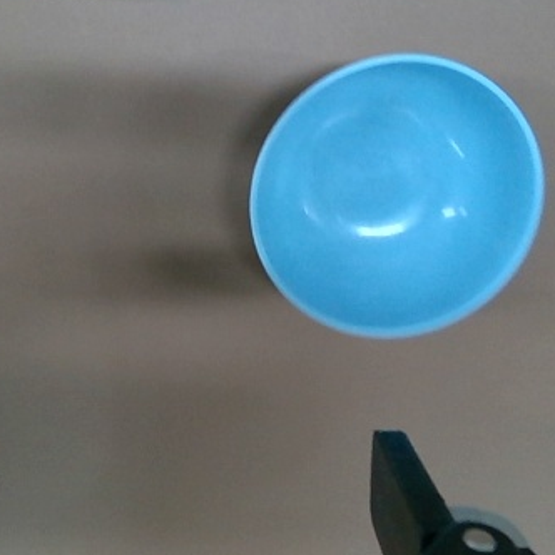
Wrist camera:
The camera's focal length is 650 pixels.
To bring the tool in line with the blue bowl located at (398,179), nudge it right.
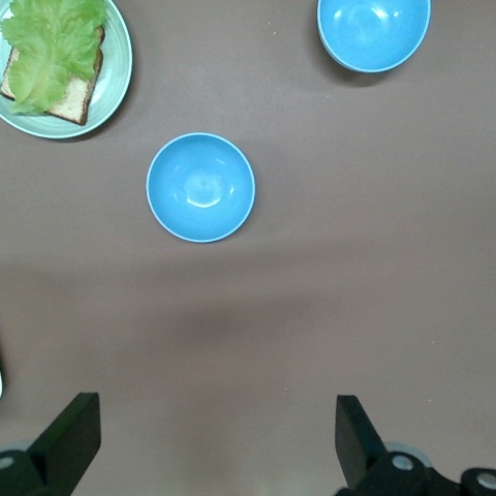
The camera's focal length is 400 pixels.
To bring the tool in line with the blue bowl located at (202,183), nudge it left.
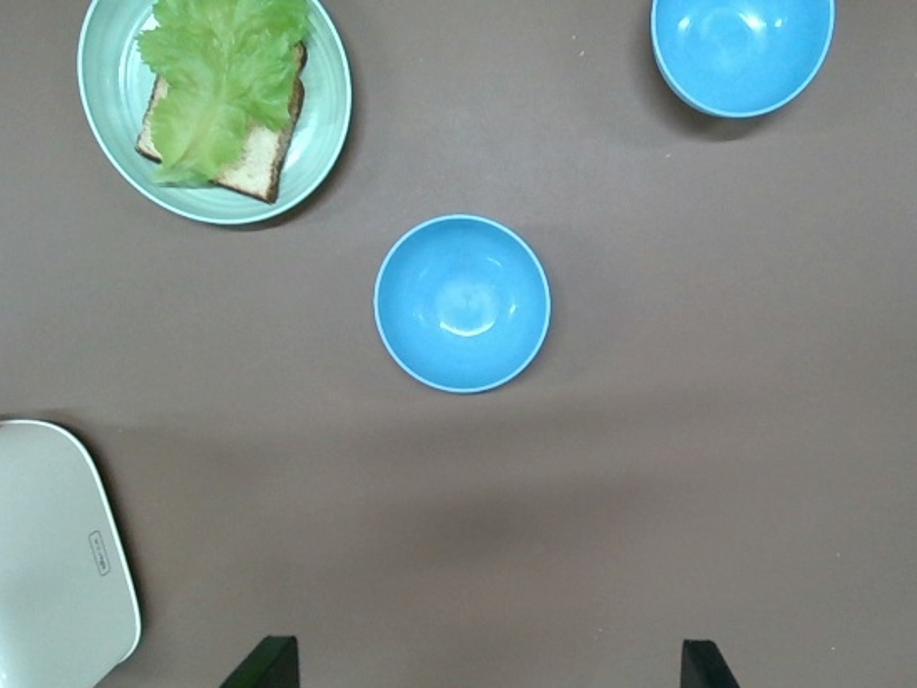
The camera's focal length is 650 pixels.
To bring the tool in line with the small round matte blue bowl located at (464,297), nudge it left.
